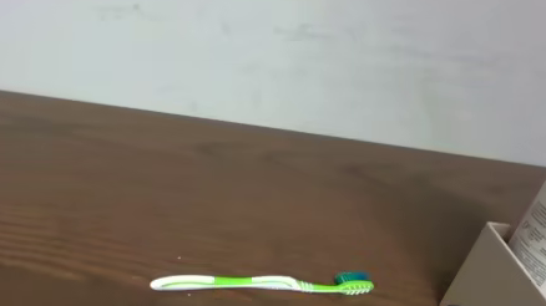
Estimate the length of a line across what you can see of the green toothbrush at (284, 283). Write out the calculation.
Real size ≈ 18.8 cm
Endpoints: (151, 283), (372, 283)
Size in pixels = 372 - 151 = 221 px
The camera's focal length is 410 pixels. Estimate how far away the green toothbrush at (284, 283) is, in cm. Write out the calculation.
Distance = focal length · real size / size in pixels = 410 · 18.8 / 221 = 34.9 cm
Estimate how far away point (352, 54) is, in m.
0.551
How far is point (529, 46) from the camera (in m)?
0.536
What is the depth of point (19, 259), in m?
0.326
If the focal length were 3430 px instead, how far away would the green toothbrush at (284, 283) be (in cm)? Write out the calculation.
Distance = focal length · real size / size in pixels = 3430 · 18.8 / 221 = 291.8 cm
